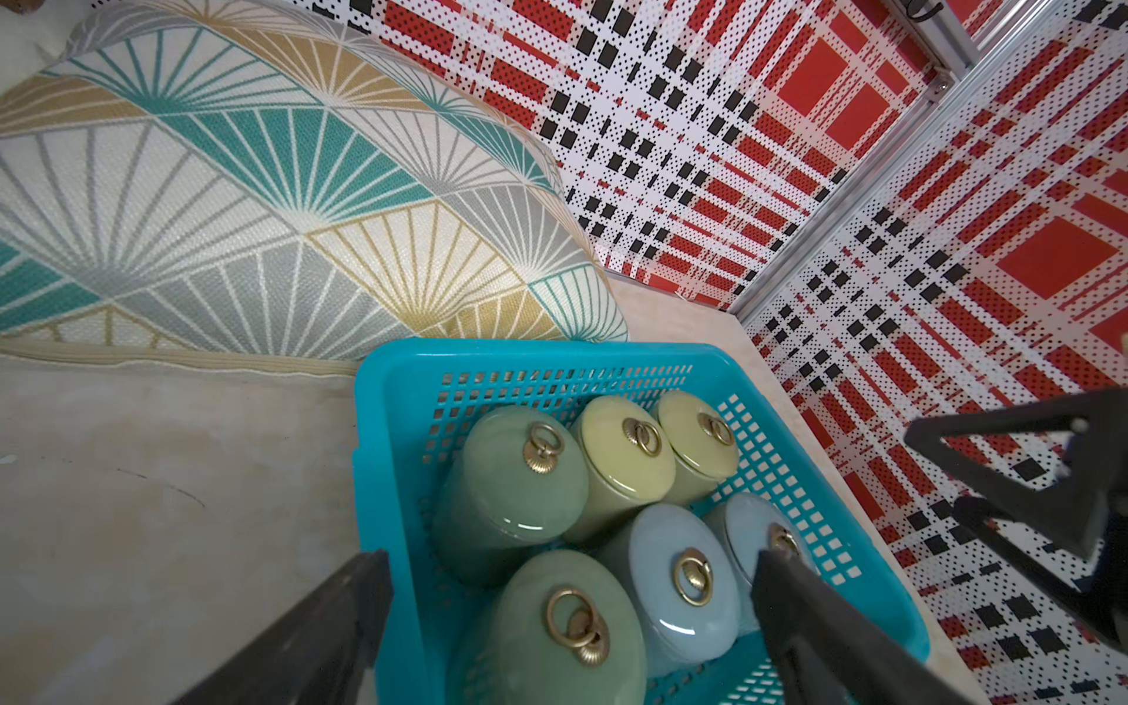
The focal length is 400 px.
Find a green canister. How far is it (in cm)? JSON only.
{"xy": [514, 490], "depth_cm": 21.1}
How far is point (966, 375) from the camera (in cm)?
53.8
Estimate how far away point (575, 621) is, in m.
0.18
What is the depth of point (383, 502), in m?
0.17
